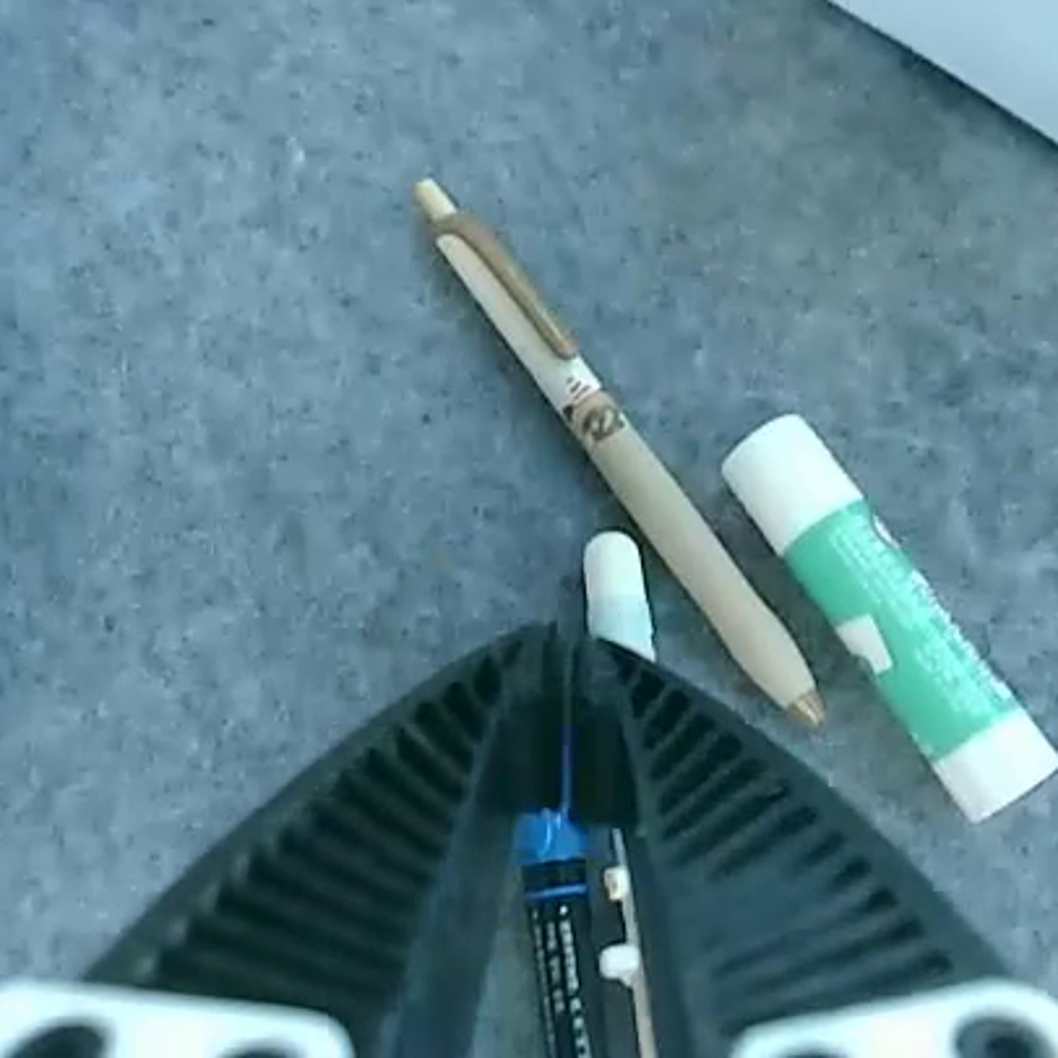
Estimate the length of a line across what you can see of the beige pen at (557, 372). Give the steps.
Physical size ≈ 14.2 cm
Edge pixels: (417, 183), (818, 723)
Apparent size = √((818 - 417)² + (723 - 183)²) = 673 px
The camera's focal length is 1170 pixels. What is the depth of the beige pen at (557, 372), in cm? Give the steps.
Distance from the camera = focal length · physical size / apparent size = 1170 · 14.2 / 673 = 24.7 cm
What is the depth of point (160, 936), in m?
0.081
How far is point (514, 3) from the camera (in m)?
0.291
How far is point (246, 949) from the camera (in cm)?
8.2
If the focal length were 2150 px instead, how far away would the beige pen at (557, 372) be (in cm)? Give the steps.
Distance from the camera = focal length · physical size / apparent size = 2150 · 14.2 / 673 = 45.4 cm
